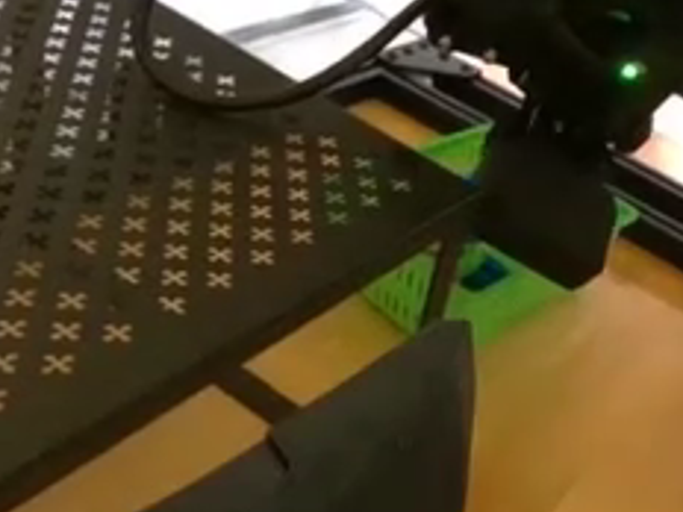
The point at <625, 10> sits 32 cm from the camera.
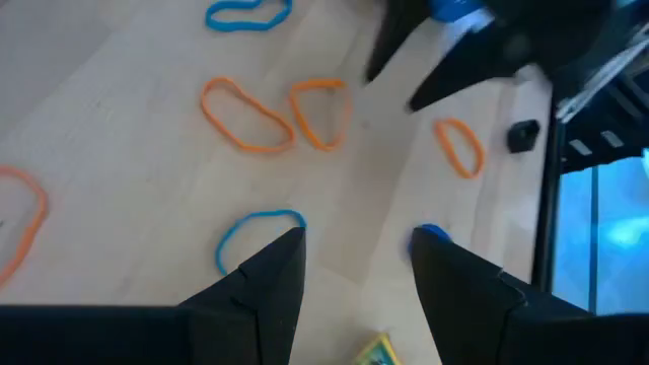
The point at <296, 30> sits 28 cm from the camera.
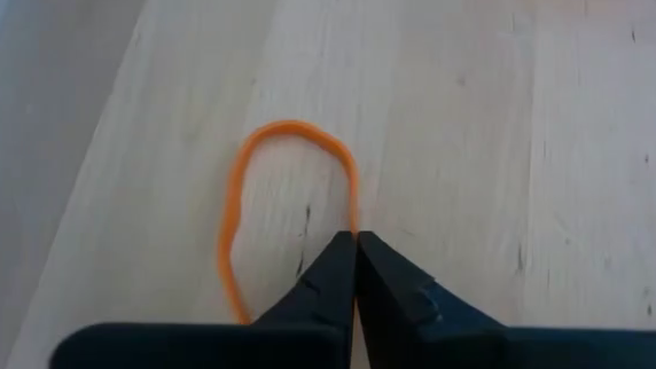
The point at <250, 88> sits 12 cm from the camera.
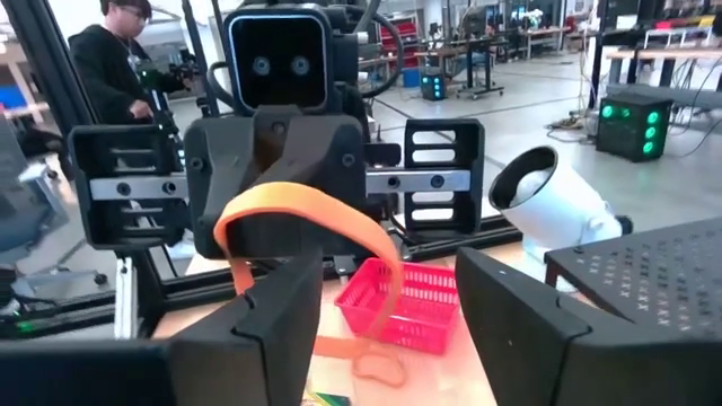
The point at <524, 370> sits 7 cm from the camera.
